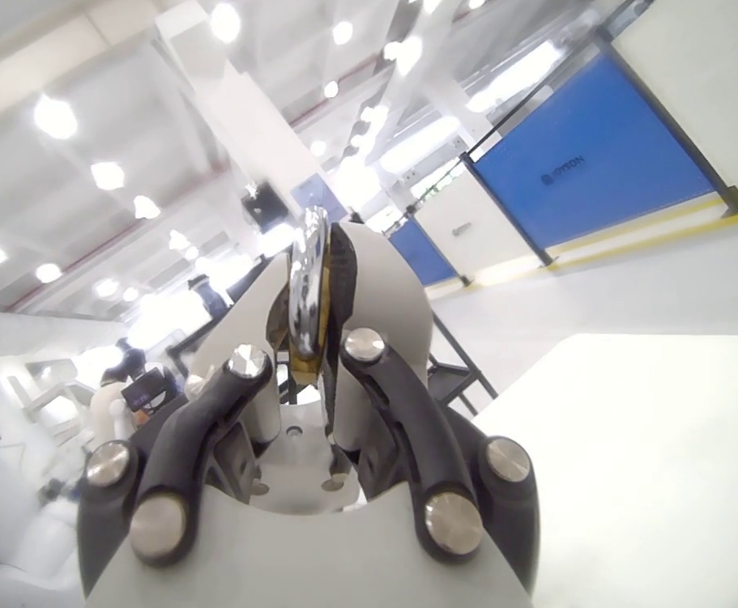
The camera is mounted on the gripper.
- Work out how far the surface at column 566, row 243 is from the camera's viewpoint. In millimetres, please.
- roughly 3052 millimetres
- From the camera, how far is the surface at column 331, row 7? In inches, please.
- roughly 176.8 inches
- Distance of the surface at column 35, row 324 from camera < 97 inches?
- no
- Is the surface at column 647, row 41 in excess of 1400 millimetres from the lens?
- yes
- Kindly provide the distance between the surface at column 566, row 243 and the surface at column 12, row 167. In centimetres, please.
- roughly 545.0 centimetres
